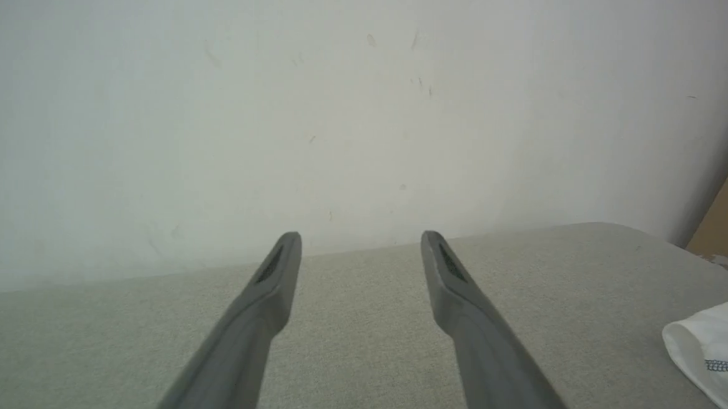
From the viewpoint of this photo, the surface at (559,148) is 57 centimeters away.
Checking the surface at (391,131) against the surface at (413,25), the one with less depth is the surface at (413,25).
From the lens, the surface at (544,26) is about 45 centimeters away.
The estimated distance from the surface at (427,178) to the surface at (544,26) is 30 centimeters.
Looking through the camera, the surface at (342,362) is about 23 centimeters away.
